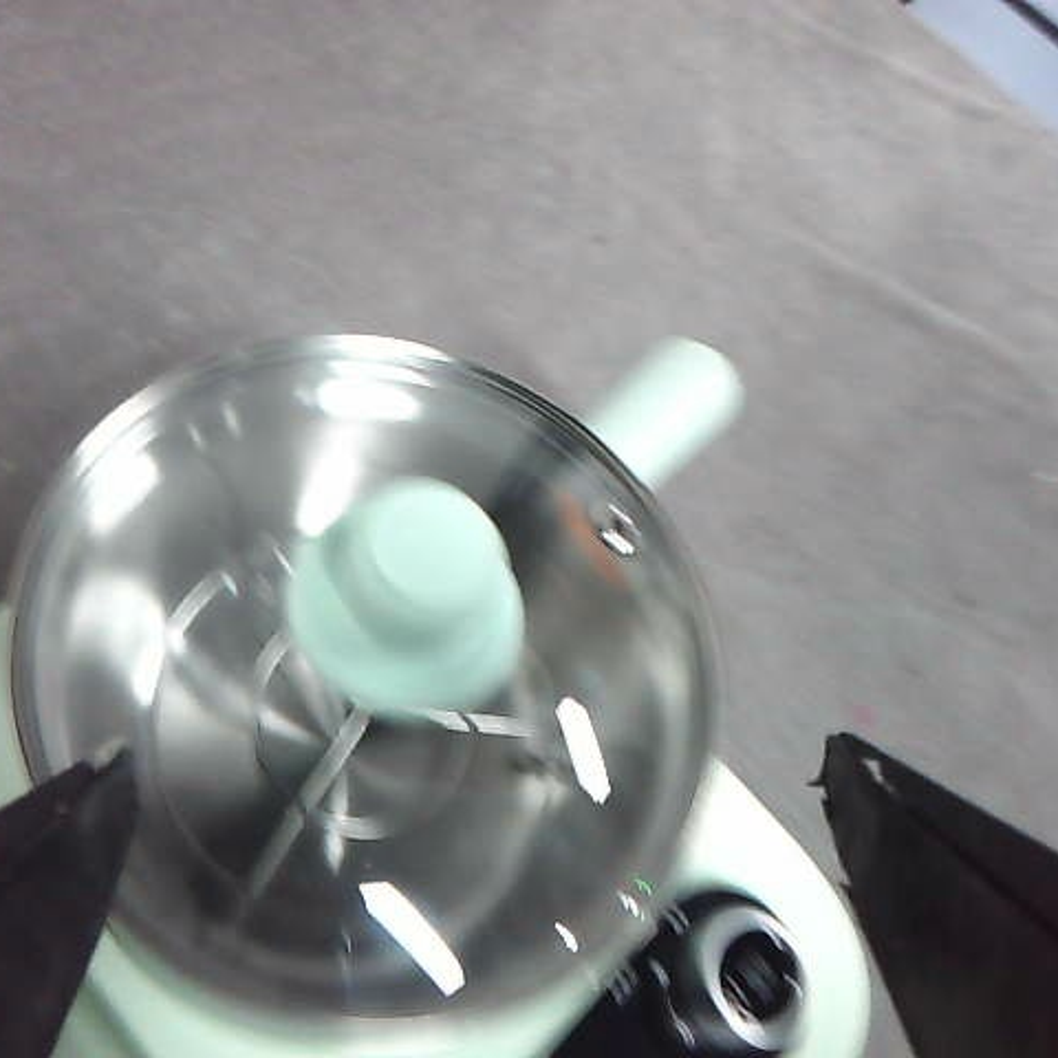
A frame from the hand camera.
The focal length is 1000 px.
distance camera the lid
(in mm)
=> 192 mm.
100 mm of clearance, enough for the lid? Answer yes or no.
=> No.
